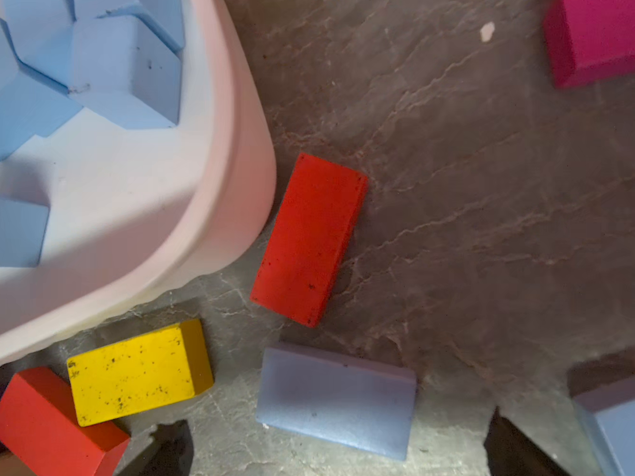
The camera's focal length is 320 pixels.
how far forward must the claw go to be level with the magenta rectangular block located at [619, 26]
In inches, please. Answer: 2.8 inches.
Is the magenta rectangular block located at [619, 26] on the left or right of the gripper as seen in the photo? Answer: Right.
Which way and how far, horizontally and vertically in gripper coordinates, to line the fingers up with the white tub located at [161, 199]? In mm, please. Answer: 84 millimetres left / 43 millimetres up.
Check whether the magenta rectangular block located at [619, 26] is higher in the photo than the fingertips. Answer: Yes.
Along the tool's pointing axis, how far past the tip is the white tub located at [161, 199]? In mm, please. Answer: 85 millimetres.
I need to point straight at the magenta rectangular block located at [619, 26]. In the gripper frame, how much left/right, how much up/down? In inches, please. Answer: 3.8 inches right / 4.1 inches up.
